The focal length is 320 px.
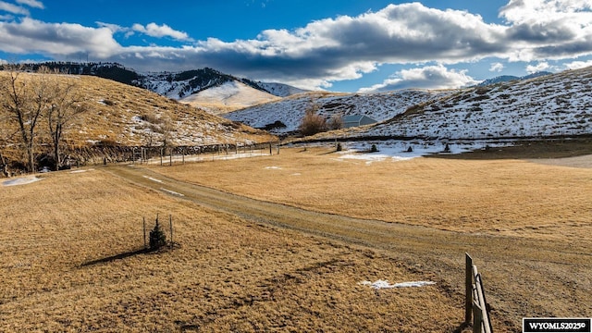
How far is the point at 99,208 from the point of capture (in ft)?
83.1

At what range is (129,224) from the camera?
2105 cm

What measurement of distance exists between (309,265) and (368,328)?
15.8 ft

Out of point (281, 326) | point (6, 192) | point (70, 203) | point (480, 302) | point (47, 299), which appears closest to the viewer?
point (480, 302)

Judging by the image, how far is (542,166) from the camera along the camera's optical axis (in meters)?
37.8

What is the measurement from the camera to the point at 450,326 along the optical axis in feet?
30.9

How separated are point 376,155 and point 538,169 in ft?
88.5

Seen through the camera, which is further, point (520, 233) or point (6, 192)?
point (6, 192)

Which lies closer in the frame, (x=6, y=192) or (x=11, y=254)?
(x=11, y=254)

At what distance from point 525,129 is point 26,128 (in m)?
104

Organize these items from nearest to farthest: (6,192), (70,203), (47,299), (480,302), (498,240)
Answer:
(480,302), (47,299), (498,240), (70,203), (6,192)

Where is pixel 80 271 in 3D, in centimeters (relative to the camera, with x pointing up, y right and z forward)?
(-469, -965, 1438)

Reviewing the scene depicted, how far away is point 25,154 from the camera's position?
56969mm

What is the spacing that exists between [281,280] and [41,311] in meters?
8.40

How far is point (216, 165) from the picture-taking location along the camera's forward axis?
174ft

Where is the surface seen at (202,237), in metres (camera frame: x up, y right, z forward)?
(-4.02, -5.33, 18.27)

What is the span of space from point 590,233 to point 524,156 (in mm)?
40192

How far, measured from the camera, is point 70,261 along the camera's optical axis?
15.5m

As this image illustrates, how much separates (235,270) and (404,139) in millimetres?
71970

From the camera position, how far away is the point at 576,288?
11031mm

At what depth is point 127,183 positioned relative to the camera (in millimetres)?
36750

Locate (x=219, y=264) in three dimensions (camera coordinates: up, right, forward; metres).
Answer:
(-4.40, -3.44, 14.52)

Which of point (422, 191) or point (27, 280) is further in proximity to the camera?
point (422, 191)
